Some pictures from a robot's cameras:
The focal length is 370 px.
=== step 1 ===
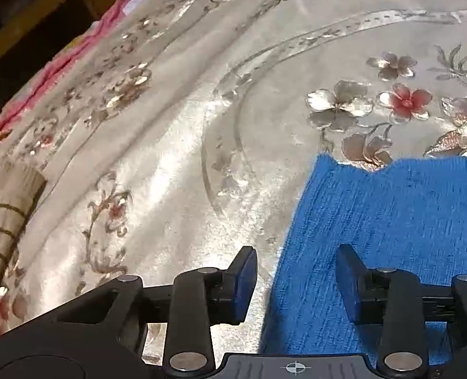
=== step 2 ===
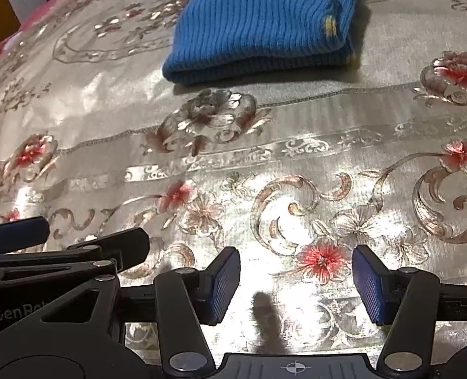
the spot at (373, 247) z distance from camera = 17.2 centimetres
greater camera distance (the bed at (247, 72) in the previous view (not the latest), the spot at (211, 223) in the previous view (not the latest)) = the bed at (247, 72) in the previous view (not the latest)
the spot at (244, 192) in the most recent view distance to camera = 22.5 centimetres
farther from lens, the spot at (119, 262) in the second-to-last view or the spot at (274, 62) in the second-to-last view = the spot at (274, 62) in the second-to-last view
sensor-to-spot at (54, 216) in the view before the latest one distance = 32.0 centimetres
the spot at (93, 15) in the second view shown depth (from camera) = 63.3 centimetres
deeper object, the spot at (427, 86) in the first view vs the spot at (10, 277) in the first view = the spot at (10, 277) in the first view
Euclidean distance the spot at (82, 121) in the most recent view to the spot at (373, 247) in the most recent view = 31.0 centimetres
